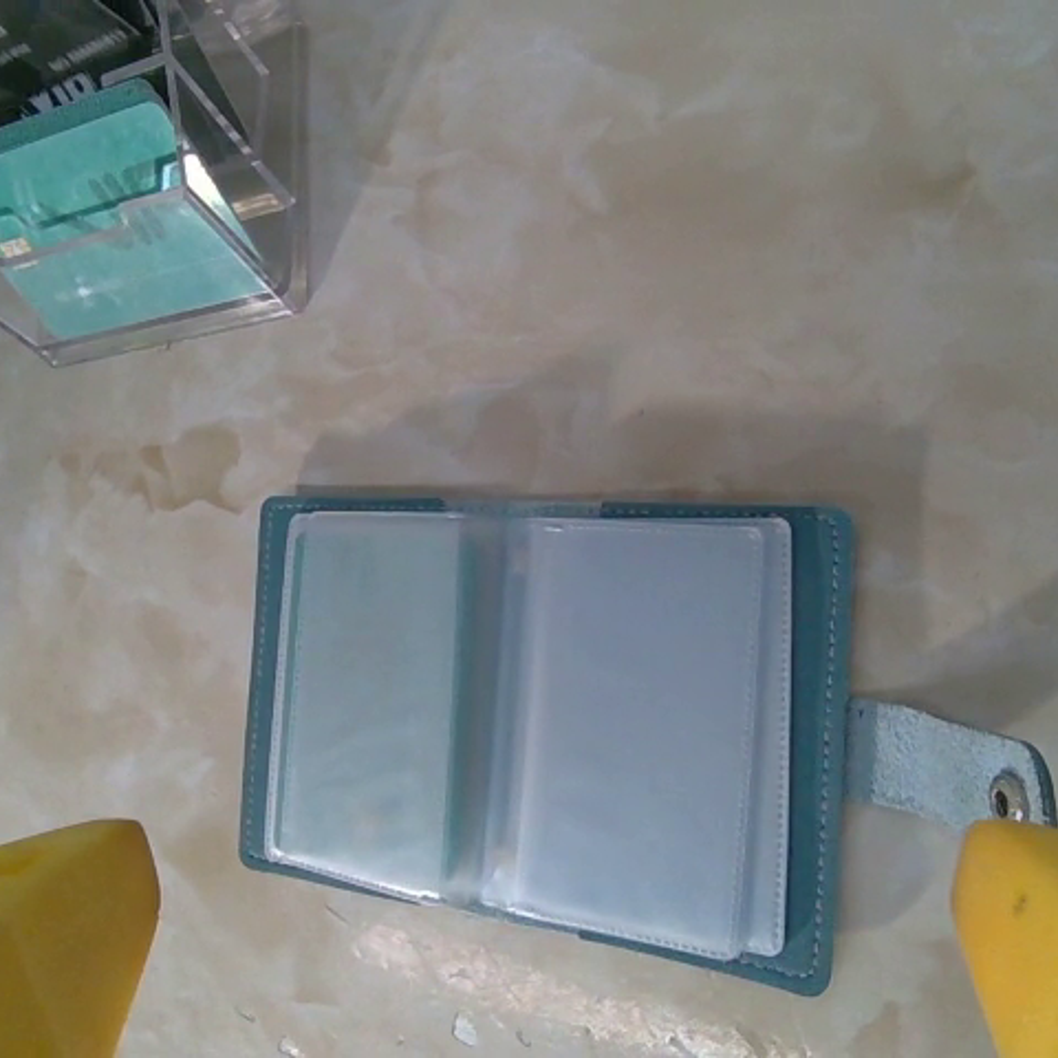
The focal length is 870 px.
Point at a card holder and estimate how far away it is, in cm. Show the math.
Location: (541, 726)
Opposite edges: (247, 712), (1043, 767)
Span in the image = sqrt((1043 - 247)**2 + (767 - 712)**2) = 798 px
Actual span ~ 19.5 cm
Distance = focal length * actual span / span in the image = 870 * 19.5 / 798 = 21.3 cm
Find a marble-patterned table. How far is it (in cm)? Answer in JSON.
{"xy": [728, 265], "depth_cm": 20.9}
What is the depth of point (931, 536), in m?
0.187
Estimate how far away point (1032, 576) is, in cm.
17.9
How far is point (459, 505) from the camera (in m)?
0.229
